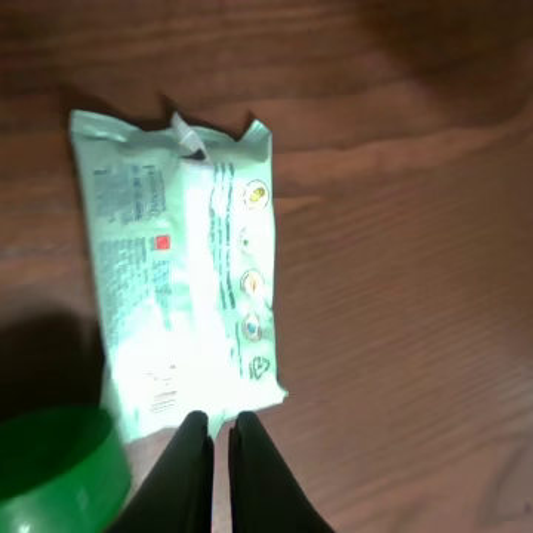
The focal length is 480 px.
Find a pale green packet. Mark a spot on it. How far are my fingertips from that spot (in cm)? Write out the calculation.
Where the fingertips would meet: at (211, 437), depth ≈ 9.5 cm
Pale green packet: at (175, 179), depth ≈ 18.1 cm
Forward = object depth - fingertip depth = 18.1 - 9.5 = 8.6 cm
Right of the fingertips ≈ -1.5 cm
Down from the fingertips ≈ -6.7 cm
Straight-line distance = √(forward² + right² + down²) = √(8.6² + (-1.5)² + (-6.7)²) = 11.0 cm
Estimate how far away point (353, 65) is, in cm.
23.1
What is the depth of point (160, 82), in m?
0.200
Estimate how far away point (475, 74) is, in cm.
25.8
